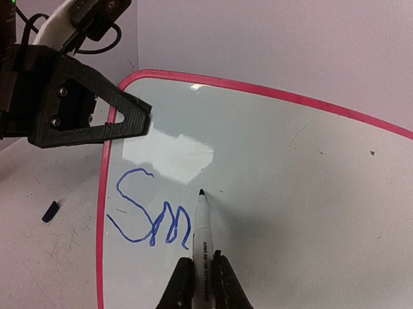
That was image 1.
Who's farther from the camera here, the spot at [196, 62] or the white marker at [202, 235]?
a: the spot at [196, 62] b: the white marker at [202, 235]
a
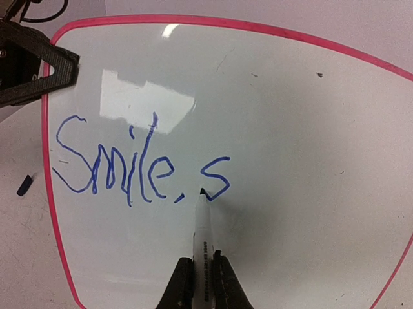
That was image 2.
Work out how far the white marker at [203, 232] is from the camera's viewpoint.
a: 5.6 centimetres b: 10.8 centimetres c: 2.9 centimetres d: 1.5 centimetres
b
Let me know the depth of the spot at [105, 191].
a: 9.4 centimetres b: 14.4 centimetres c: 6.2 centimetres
b
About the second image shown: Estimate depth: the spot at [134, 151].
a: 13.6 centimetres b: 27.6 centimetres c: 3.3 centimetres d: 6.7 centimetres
a
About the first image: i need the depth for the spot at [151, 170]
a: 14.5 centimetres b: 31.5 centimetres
a
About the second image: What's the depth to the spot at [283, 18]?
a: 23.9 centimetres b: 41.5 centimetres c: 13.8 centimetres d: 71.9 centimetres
b
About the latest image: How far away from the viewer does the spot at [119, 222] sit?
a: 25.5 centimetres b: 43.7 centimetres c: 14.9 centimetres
c
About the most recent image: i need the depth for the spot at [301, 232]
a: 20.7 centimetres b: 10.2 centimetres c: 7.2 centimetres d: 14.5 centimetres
d
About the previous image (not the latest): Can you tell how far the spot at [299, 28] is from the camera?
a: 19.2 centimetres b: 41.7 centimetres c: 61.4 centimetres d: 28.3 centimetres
b
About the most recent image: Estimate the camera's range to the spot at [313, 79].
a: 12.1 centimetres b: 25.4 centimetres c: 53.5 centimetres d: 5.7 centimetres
a
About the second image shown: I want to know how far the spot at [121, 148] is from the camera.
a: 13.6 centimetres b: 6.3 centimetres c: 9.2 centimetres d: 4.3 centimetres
a
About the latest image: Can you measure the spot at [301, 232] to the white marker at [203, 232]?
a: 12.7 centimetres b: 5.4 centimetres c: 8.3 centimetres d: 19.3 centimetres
c
